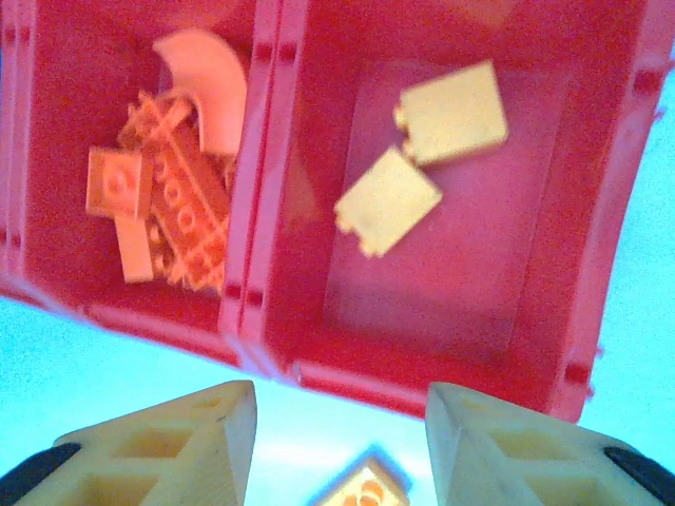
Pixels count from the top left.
<question>Taking x to grow rightward, would the offset dx = x_object - x_centre for the long red plastic tray at pixel (486, 300) be positive or negative?</question>
<answer>positive</answer>
<question>Which direction of camera yaw, right or left, would take the long red plastic tray at pixel (486, 300) farther from the middle of the image?</question>
<answer>left</answer>
